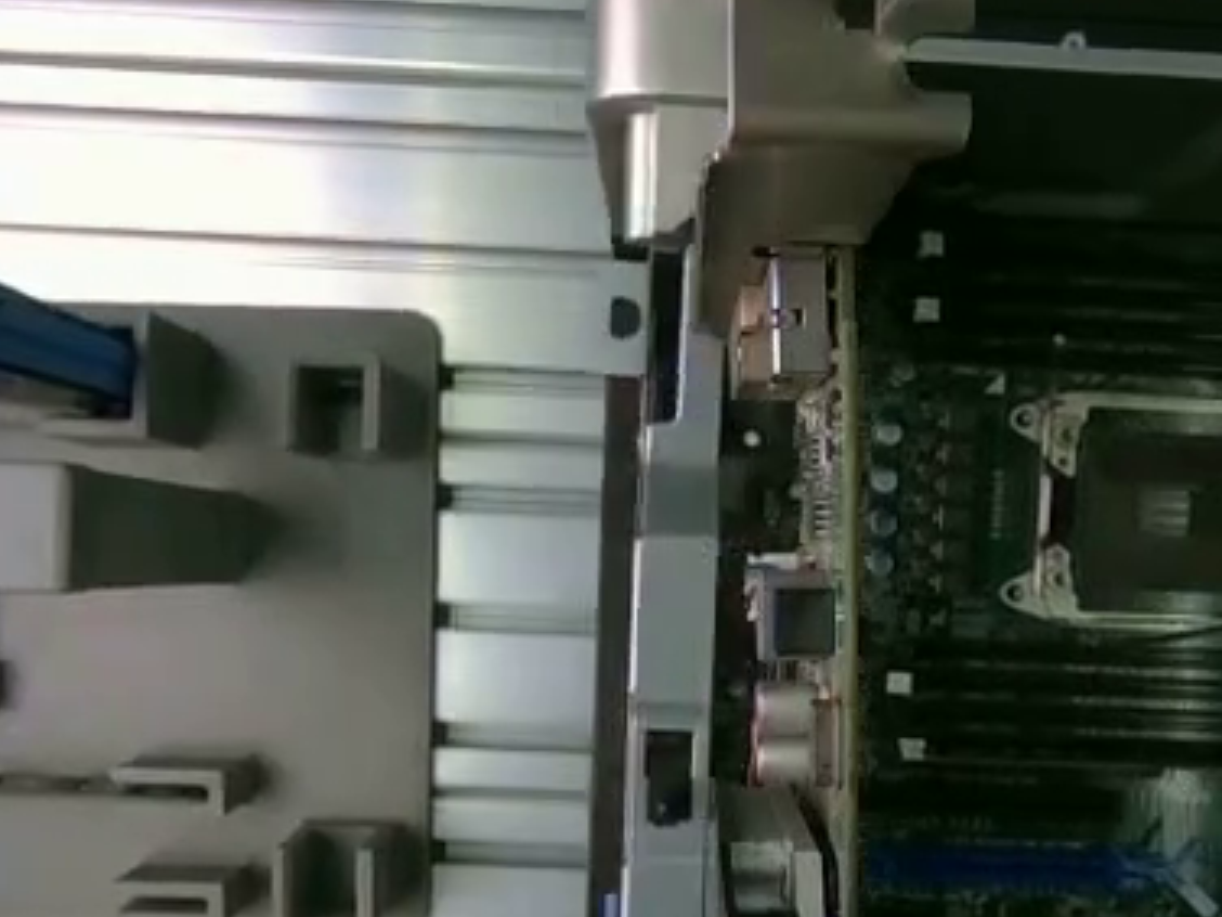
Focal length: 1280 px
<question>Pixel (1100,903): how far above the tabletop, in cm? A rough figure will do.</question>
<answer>2 centimeters</answer>
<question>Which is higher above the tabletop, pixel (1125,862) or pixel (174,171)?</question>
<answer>pixel (1125,862)</answer>
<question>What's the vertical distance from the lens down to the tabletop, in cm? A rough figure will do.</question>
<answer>43 centimeters</answer>
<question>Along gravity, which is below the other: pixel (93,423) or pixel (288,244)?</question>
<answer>pixel (288,244)</answer>
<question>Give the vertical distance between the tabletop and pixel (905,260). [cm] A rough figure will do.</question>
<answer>2 centimeters</answer>
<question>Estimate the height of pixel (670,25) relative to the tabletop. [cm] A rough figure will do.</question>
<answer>17 centimeters</answer>
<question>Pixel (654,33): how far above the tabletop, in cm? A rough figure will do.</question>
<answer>17 centimeters</answer>
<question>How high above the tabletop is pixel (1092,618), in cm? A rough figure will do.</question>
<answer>2 centimeters</answer>
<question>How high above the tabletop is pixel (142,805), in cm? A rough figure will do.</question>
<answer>3 centimeters</answer>
